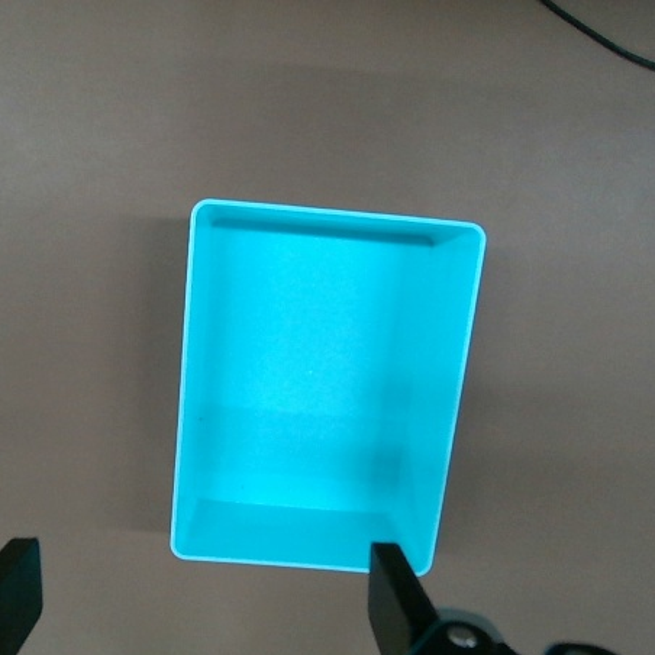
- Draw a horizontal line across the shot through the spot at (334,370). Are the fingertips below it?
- yes
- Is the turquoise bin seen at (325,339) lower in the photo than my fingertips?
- no
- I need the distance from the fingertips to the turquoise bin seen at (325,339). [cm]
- about 42.5 centimeters
